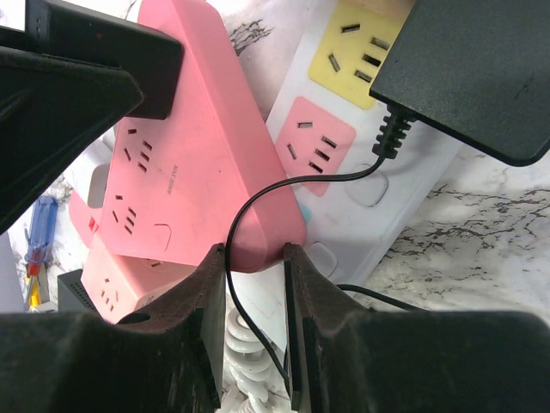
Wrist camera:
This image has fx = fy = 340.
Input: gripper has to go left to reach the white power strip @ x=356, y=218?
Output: No
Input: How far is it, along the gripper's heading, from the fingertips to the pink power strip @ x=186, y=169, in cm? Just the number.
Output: 3.1
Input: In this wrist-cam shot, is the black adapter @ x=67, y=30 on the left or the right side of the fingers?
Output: left
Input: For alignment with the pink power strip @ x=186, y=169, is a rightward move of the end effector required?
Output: No
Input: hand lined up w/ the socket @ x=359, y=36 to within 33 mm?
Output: No
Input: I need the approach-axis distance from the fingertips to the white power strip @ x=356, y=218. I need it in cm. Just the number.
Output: 0.6
